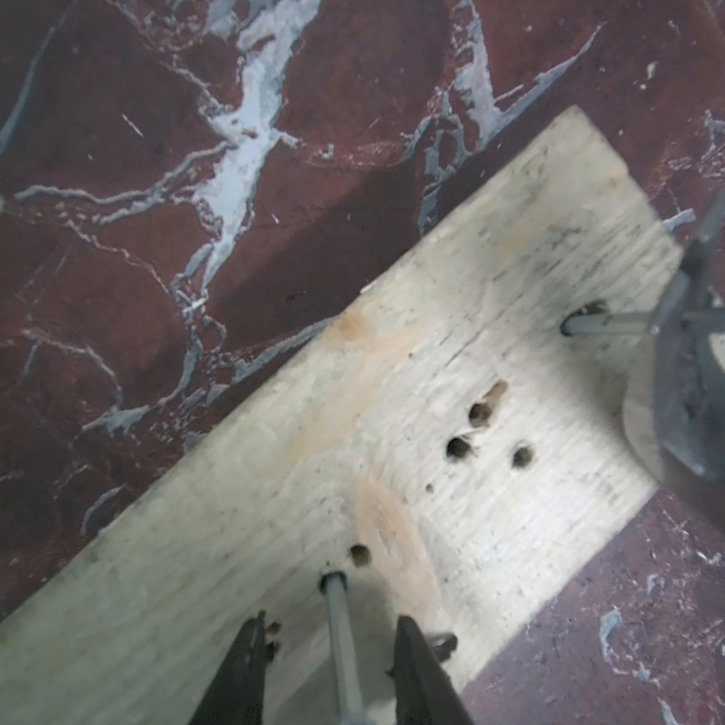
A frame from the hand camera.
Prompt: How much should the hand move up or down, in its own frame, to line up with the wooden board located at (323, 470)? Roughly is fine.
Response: up: 3 cm

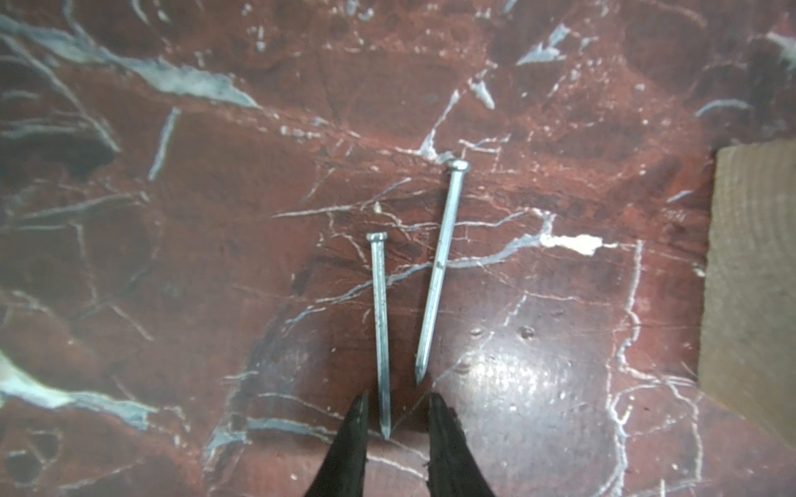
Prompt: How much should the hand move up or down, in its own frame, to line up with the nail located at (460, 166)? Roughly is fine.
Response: up: 7 cm

